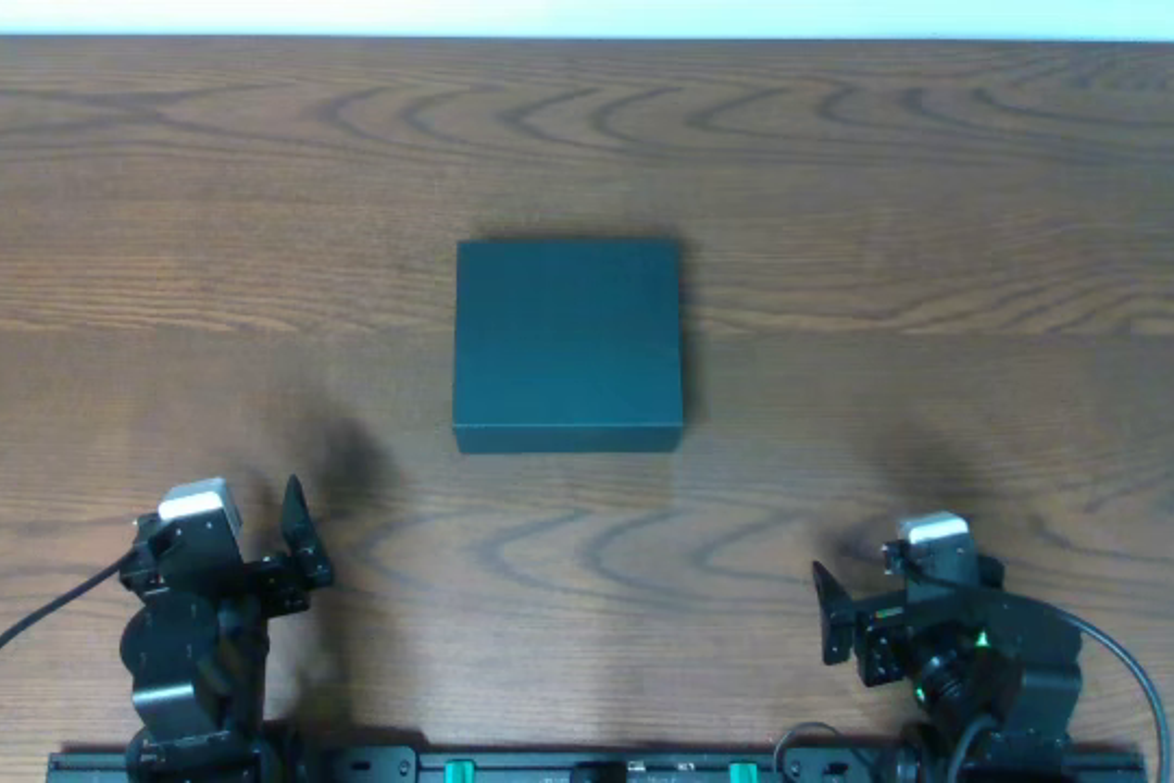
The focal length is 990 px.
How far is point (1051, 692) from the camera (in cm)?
58.1
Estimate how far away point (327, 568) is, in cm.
73.9
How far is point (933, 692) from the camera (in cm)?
68.7
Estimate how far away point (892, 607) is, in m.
0.719
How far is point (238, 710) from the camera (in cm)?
63.4
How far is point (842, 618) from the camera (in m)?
0.728
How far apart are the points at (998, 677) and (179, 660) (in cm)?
49.0
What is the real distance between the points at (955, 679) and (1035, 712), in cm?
8.2
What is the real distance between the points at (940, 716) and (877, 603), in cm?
8.9
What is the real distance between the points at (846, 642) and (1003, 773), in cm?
14.8
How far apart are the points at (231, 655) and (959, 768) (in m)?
0.454
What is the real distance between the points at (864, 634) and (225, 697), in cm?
43.7
